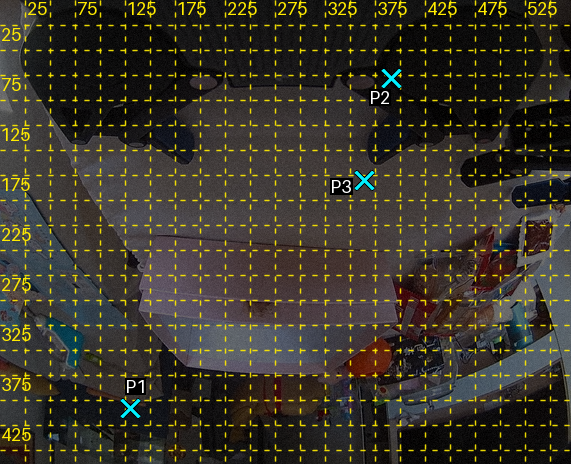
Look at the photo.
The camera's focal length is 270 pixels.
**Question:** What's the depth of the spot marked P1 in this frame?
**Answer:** Roughly 124.3 centimetres.

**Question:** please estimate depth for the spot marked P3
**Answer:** Roughly 16.4 centimetres.

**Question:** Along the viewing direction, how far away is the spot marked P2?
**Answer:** Roughly 5.1 centimetres.

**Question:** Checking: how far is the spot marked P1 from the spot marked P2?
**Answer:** Roughly 204.0 centimetres.

